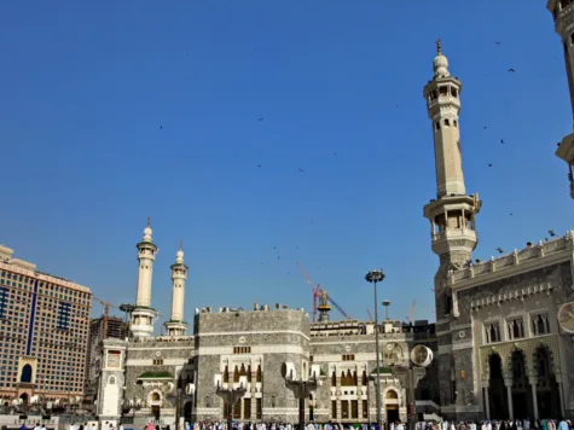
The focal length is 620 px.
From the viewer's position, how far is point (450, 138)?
4628cm

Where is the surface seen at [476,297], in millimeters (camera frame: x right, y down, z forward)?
(12301, 5371, 39528)

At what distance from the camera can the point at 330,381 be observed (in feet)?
162

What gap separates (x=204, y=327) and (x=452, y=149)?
2422cm

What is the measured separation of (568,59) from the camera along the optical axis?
37.0 metres

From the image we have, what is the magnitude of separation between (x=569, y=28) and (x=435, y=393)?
86.4ft

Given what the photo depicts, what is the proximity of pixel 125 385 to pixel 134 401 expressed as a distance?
203 centimetres

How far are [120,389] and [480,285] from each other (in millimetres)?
31866

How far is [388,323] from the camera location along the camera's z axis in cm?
5079

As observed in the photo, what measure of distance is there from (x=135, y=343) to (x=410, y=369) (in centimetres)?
3694

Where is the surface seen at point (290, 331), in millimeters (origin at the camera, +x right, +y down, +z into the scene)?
(300, 9107, 48181)

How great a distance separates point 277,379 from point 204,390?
6.05 metres

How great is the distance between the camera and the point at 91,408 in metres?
70.7

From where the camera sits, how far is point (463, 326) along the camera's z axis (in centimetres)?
4021

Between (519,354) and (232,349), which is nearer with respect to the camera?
(519,354)

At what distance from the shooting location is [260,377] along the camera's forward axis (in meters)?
48.0

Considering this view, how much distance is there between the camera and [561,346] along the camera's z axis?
108 ft

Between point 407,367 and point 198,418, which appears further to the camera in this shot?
point 198,418

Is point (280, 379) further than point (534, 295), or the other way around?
point (280, 379)

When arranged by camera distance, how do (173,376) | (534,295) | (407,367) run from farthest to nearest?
(173,376) > (534,295) > (407,367)

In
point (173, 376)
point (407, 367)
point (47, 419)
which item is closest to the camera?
point (407, 367)

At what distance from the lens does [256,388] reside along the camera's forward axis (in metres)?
48.0

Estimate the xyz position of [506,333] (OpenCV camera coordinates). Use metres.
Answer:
(13.32, 7.21, 36.89)
